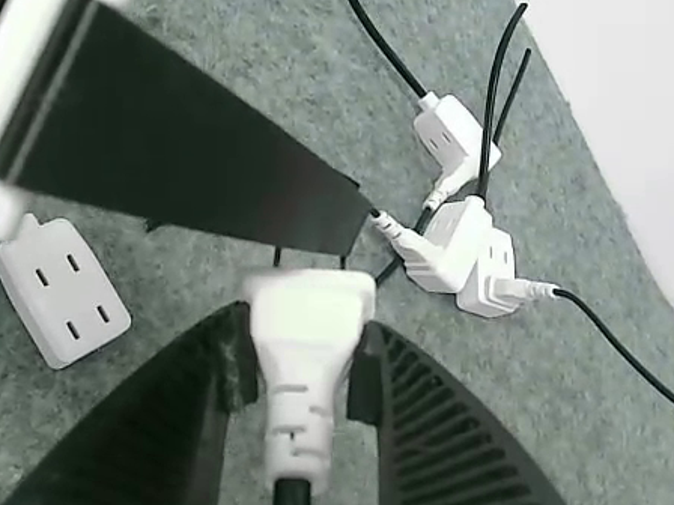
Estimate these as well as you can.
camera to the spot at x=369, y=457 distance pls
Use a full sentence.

Looking through the camera, the spot at x=369, y=457 is about 33.2 cm away.

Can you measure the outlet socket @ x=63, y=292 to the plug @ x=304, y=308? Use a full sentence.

The actual distance between the outlet socket @ x=63, y=292 and the plug @ x=304, y=308 is close to 16.1 cm.

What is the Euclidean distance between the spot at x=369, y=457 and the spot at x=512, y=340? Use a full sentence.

Measured in 3D, the distance from the spot at x=369, y=457 to the spot at x=512, y=340 is 12.7 cm.

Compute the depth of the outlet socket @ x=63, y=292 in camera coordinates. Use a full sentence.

Along the camera's viewing axis, the outlet socket @ x=63, y=292 is 26.0 cm out.

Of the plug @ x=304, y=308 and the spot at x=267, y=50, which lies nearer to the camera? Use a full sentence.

For the plug @ x=304, y=308 versus the spot at x=267, y=50, closer to the camera is the plug @ x=304, y=308.

